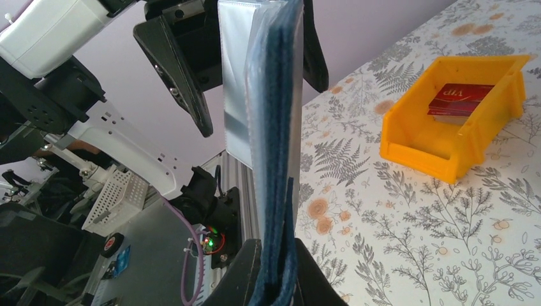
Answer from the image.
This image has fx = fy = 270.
How much distance separates the camera from point 373,60? Roughly is fine.
Answer:
The camera sees point 373,60 at a depth of 0.70 m.
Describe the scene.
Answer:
A robot gripper's dark fingers reach in near a tall, shiny blue and white item in the foreground. To the right, a yellow-orange bin with a dark red packet inside sits on a white surface printed with leaves and ferns. On the left are a white and black robot arm, cables and a grey floor.
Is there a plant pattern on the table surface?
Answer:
Yes, leaves and ferns.
please estimate depth for point 57,103
Roughly is fine.
Answer:
Point 57,103 has a depth from the camera of 0.37 m.
Give me the range from the camera to the orange bin at pixel 446,136. Roughly is fine.
Answer:
The image puts the orange bin at pixel 446,136 at a depth of 0.42 m.
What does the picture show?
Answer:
A wrist-camera view of a robot workspace with a blue and white item up close, a robot arm on the left and a yellow-orange bin on a leaf-patterned surface.
